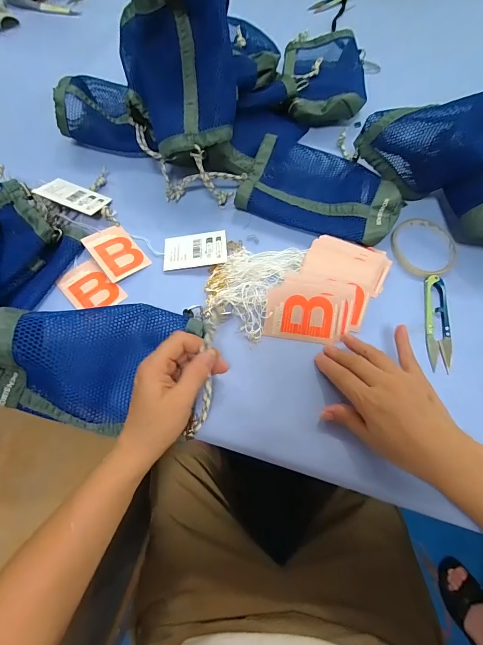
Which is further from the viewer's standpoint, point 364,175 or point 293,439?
point 364,175

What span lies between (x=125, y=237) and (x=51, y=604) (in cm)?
37.1

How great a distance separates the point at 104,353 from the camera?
338mm

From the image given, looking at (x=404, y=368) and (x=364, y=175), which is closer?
(x=404, y=368)

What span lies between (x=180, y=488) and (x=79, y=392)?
0.26m

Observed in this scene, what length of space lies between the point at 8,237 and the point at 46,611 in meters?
0.38

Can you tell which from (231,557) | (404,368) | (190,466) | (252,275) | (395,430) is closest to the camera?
(395,430)

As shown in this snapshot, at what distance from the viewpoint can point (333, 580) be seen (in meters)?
0.41

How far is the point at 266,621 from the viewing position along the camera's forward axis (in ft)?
1.21

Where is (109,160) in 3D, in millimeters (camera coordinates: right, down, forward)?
(-201, -246, 506)

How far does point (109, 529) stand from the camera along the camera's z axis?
0.28 meters

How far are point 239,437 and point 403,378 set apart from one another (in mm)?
166

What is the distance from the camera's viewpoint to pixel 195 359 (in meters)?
0.30

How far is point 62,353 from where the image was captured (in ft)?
1.05

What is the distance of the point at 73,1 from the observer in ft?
2.34

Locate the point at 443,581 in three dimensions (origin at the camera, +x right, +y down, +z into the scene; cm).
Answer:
(51.3, 65.8, 84.5)

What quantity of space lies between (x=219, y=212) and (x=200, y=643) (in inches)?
18.64

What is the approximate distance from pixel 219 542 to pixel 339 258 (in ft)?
1.34

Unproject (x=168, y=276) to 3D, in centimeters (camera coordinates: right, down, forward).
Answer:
(-9.1, -5.7, 41.3)

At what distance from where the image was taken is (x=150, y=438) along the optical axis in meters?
0.28

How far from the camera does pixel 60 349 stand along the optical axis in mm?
318

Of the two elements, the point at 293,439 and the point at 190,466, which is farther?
the point at 190,466

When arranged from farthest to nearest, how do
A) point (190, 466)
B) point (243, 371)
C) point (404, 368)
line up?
point (190, 466), point (243, 371), point (404, 368)
